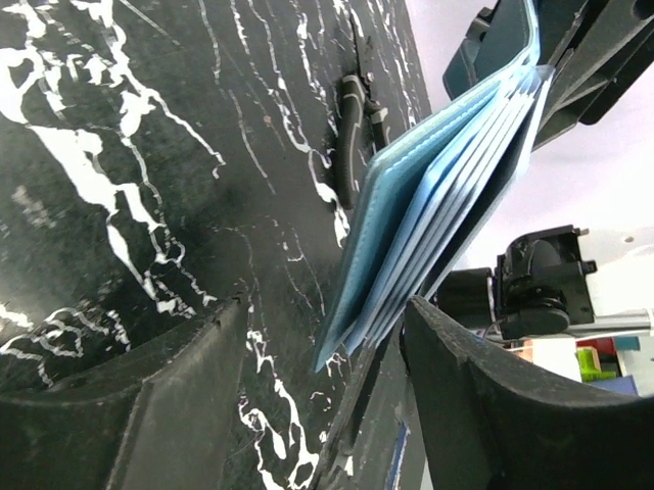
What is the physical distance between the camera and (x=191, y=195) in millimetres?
175

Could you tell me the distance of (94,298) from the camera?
0.435 feet

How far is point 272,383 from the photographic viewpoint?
0.206 m

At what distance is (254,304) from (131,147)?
8.6 centimetres

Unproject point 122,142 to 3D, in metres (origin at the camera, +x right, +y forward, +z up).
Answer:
(-0.069, 0.149, 0.035)

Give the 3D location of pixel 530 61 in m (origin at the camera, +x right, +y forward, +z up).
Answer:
(0.063, 0.136, 0.057)

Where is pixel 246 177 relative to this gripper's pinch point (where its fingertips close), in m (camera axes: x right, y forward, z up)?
(-0.037, 0.060, 0.051)

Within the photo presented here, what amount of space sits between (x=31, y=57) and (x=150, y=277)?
0.074m

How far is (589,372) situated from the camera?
9.557ft

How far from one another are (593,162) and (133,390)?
0.682 metres

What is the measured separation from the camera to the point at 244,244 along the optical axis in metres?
0.201

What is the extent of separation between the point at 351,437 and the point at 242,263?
0.486 feet

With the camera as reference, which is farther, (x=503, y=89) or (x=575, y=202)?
(x=575, y=202)

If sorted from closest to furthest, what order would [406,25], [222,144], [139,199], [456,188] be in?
[456,188], [139,199], [222,144], [406,25]

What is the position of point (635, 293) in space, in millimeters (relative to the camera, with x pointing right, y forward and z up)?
(252, 354, -40)

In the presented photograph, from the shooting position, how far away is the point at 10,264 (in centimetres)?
11.3

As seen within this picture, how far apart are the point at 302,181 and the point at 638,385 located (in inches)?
133.29

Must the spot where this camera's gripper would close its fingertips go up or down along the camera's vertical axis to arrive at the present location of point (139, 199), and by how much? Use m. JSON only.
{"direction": "up", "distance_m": 0.035}

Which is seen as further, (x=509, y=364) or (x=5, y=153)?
(x=5, y=153)

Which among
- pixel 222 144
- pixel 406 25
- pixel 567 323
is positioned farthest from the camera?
pixel 406 25

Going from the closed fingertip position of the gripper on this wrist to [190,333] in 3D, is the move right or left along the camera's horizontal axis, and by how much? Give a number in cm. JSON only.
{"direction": "left", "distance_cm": 3.1}

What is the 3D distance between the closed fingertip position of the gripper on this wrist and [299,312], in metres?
0.089

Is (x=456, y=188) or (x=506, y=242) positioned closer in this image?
(x=456, y=188)

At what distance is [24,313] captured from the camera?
0.376 feet

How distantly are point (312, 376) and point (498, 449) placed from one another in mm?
181

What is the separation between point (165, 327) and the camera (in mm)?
155

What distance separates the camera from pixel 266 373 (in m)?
0.203
